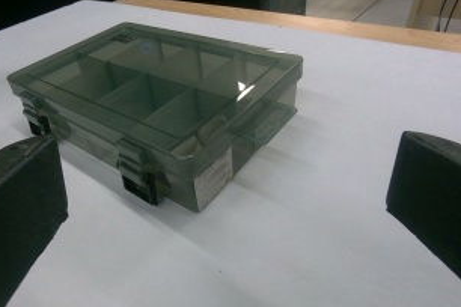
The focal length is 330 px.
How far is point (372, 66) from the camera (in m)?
0.31
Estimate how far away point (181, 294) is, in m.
0.16
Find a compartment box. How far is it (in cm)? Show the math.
Location: (127, 100)
Edge pixels: (12, 88), (271, 137)
Span in the image = √((271 − 12)² + (137 − 88)²) = 264 px
Real span ≈ 20.4 cm
Depth = focal length × real span ÷ span in the image = 330 × 20.4 ÷ 264 = 25.5 cm
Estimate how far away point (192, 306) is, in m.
0.15
